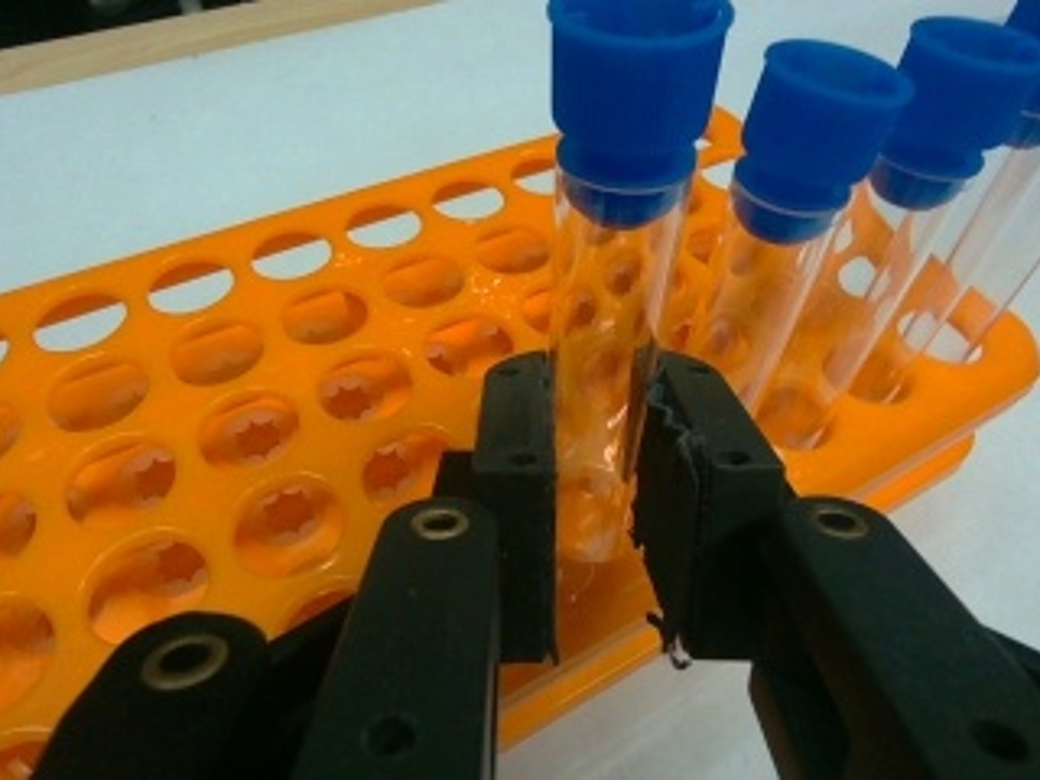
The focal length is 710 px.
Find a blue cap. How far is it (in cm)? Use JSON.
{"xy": [638, 47], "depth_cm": 5.4}
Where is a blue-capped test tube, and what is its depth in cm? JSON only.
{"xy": [833, 92], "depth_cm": 7.4}
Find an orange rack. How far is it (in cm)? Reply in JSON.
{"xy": [144, 433], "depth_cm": 12.8}
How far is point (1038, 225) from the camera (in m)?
0.124
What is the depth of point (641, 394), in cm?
8.5
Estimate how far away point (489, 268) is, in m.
0.163
